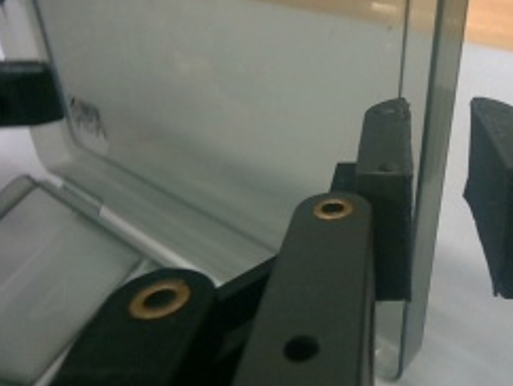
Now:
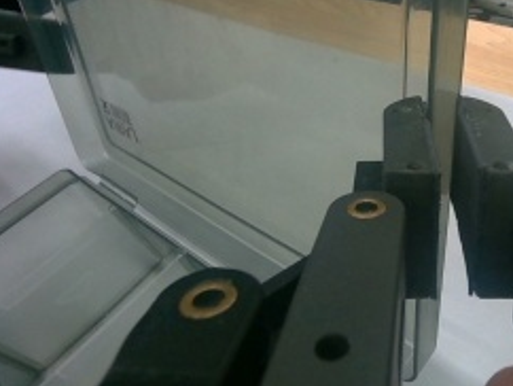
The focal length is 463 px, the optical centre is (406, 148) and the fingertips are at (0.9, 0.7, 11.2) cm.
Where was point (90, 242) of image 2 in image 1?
[56, 253]
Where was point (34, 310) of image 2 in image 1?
[9, 327]
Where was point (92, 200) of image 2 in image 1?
[54, 206]
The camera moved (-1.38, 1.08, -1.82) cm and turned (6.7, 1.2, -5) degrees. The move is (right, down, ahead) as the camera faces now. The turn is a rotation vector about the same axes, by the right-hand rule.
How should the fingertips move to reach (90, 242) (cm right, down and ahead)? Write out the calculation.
Match in image 1: (56, 253)
Lens distortion: small
Corrected for the turn = (56, 253) rotated by (-6.7, -1.2, 5) degrees = (19, 281)
Disparity in x = 19 - 90 = -71 px
Pixels from centre = 19 - 406 = -387 px
Depth = (focal length · move right - pixels from centre · move ahead) / disparity = (463 · (-1.38) - (-387) · (-1.82)) / (-71) = (-638.94 - 704.34) / (-71) = -1343.28 / (-71) = 18.9 cm
Right of the camera ≈ -13.1 cm
Down from the camera ≈ 3.9 cm
Offset = (right, down, depth) - fingertips = (-13.1, 3.9, 18.9) - (0.9, 0.7, 11.2) = (-14.0, 3.2, 7.7) cm
Would the fingertips close on that exact spot? no
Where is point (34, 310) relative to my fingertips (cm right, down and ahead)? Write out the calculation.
Match in image 1: (9, 327)
Lens distortion: small
Corrected for the turn = (9, 327) rotated by (-6.7, -1.2, 5) degrees = (-47, 357)
Disparity in x = -47 - 34 = -81 px
Pixels from centre = -47 - 406 = -453 px
Depth = (focal length · move right - pixels from centre · move ahead) / disparity = (463 · (-1.38) - (-453) · (-1.82)) / (-81) = (-638.94 - 824.46) / (-81) = -1463.4 / (-81) = 18.1 cm
Right of the camera ≈ -14.7 cm
Down from the camera ≈ 6.4 cm
Offset = (right, down, depth) - fingertips = (-14.7, 6.4, 18.1) - (0.9, 0.7, 11.2) = (-15.6, 5.7, 6.9) cm
Would the fingertips close on that exact spot? no
